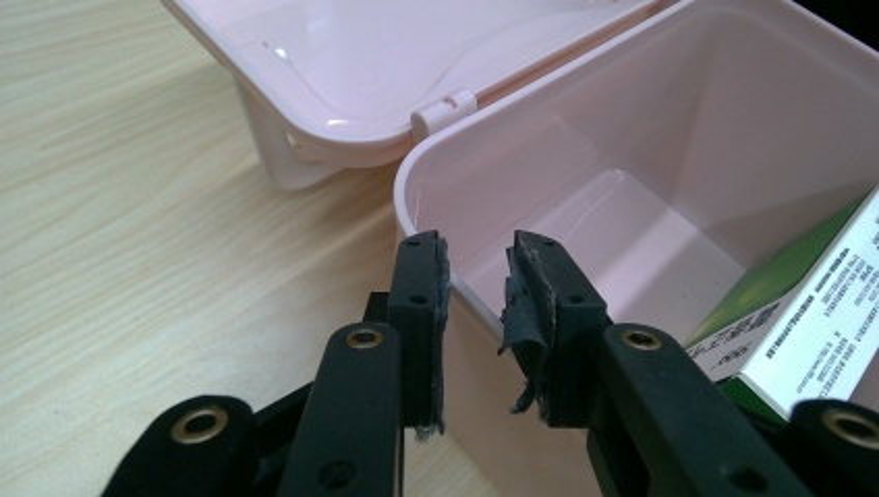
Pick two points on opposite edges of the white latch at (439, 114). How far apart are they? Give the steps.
Physical span ~ 2.1 cm
Edges: (413, 129), (475, 95)
Apparent span = sqrt((475 - 413)**2 + (129 - 95)**2) = 71 px
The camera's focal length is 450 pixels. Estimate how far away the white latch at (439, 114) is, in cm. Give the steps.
Distance = focal length * physical span / apparent span = 450 * 2.1 / 71 = 13.3 cm
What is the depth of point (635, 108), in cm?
24.4
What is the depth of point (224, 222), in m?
0.248
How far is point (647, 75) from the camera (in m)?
0.218
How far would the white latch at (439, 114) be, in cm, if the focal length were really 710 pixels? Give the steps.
Distance = focal length * physical span / apparent span = 710 * 2.1 / 71 = 21.0 cm
